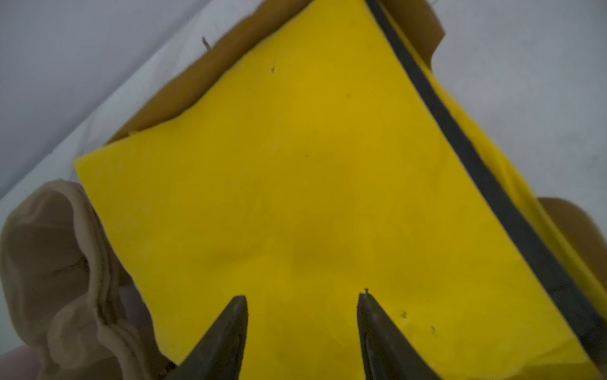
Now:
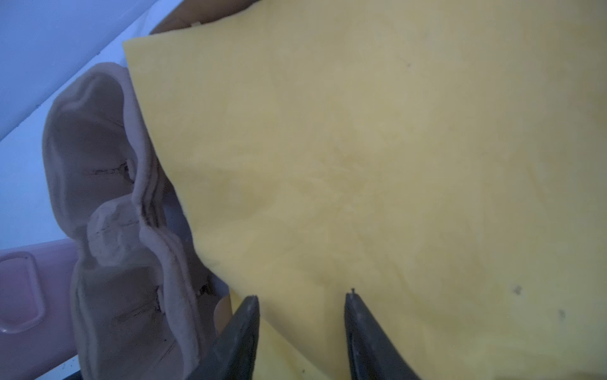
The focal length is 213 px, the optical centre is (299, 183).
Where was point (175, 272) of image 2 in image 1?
[131, 366]
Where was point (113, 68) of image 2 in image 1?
[62, 185]
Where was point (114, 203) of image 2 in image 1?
[71, 308]
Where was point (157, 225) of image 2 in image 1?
[115, 321]
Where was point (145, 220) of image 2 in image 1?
[102, 320]
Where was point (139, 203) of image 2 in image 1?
[95, 306]
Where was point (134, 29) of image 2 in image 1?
[84, 128]
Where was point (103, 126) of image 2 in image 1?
[58, 229]
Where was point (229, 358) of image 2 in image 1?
on the gripper
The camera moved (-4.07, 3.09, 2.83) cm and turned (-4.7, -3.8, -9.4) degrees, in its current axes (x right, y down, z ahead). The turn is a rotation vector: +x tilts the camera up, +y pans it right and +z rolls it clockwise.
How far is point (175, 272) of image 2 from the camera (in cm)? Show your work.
In image 1: (131, 366)
Lens distortion: small, but non-square pixels can throw off triangulation
Depth ≈ 11.8 cm
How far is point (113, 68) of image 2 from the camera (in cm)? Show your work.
In image 1: (62, 185)
Lens distortion: small, but non-square pixels can throw off triangulation
Depth ≈ 13.9 cm
